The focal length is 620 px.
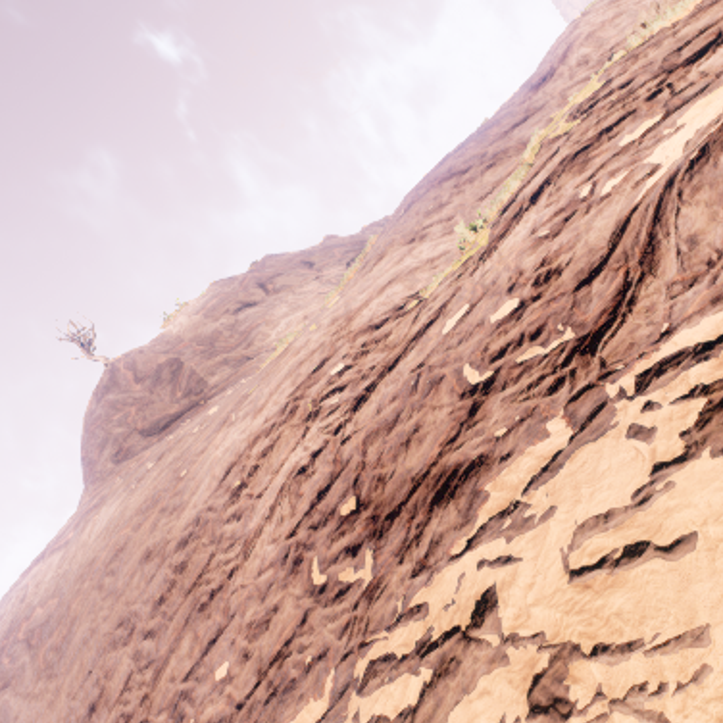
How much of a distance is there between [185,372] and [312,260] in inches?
430

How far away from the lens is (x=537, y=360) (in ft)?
17.8

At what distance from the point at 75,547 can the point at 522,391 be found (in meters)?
19.7

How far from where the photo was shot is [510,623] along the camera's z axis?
3285 millimetres

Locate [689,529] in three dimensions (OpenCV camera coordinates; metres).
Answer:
(1.45, 0.74, 2.52)

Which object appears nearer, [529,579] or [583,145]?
[529,579]

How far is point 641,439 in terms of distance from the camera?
3355 mm

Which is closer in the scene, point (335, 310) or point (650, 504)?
point (650, 504)

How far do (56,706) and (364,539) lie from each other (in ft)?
43.1

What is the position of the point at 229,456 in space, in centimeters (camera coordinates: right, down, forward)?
(-267, 203, 1324)

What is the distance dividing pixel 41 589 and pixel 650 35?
2254cm

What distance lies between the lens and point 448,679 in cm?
353

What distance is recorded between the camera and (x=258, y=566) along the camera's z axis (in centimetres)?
911

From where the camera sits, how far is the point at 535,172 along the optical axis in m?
8.67

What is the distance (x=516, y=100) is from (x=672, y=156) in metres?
9.80

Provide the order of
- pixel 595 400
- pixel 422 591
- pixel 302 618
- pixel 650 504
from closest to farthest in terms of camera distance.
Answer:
pixel 650 504
pixel 595 400
pixel 422 591
pixel 302 618

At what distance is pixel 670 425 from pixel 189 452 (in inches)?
609

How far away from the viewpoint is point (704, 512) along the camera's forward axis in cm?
253

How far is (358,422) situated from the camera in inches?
337

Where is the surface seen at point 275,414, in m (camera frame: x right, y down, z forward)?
(-1.58, 1.05, 12.18)

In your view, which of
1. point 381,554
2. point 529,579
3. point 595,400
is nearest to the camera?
point 529,579

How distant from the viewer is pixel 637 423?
3.48 meters
